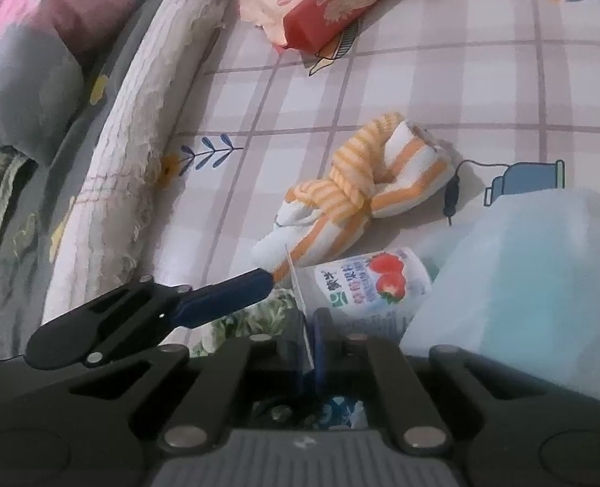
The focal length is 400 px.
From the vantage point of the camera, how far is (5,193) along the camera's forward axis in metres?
0.55

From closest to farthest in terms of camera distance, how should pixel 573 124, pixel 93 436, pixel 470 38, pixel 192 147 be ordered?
pixel 93 436, pixel 573 124, pixel 470 38, pixel 192 147

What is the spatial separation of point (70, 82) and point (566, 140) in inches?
22.68

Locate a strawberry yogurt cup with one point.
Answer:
(367, 286)

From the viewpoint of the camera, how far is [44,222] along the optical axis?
0.43 metres

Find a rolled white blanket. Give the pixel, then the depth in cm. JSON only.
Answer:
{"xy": [169, 71], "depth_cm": 35.8}

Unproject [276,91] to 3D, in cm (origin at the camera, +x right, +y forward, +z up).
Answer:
(-2.0, 32.7, 12.8)

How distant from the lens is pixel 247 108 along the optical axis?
0.34 metres

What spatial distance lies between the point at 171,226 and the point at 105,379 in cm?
27.9

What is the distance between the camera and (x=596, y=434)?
5.0 centimetres

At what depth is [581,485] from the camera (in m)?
0.04

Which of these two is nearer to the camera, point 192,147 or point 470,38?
point 470,38

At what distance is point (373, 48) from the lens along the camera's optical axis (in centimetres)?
29.0

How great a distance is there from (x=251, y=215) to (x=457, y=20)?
8.49 inches

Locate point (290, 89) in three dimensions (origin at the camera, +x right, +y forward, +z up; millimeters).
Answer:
(-8, 320, 126)

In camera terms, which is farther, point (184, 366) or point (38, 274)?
point (38, 274)

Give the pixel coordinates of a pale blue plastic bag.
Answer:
(566, 294)

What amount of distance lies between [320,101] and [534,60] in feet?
0.53

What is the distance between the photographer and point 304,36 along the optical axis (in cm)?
30.1

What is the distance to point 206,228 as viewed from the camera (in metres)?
0.32
